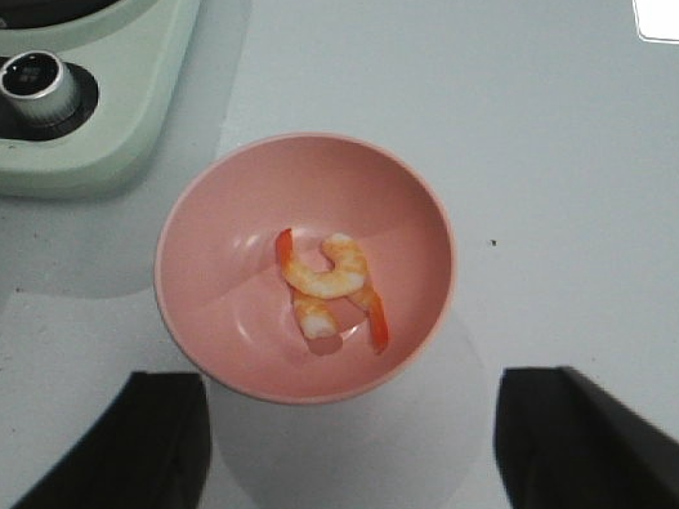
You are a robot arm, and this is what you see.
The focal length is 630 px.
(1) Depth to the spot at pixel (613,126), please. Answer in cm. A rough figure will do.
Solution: 39cm
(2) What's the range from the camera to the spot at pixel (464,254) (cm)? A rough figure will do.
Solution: 35cm
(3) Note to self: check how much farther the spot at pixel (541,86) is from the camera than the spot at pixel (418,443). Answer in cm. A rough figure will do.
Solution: 10cm
